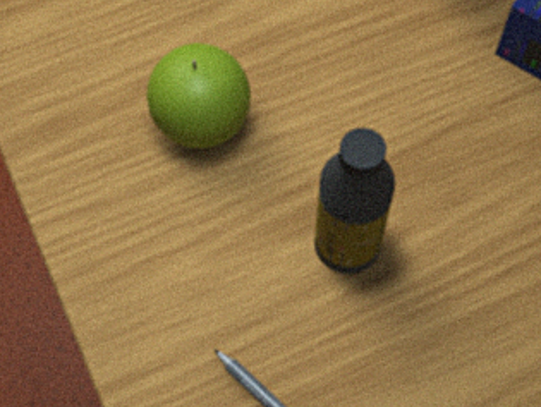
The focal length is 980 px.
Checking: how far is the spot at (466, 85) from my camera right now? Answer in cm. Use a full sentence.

The spot at (466, 85) has a depth from the camera of 83.0 cm.

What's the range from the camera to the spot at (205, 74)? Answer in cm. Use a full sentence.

The photo places the spot at (205, 74) at a depth of 74.6 cm.

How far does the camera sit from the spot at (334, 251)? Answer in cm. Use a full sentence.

Judging by eye, the spot at (334, 251) is 72.3 cm from the camera.

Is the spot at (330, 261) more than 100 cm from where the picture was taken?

No

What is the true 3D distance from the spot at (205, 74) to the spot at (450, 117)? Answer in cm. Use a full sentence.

In the real scene, the spot at (205, 74) and the spot at (450, 117) are separated by 21.2 cm, point to point.

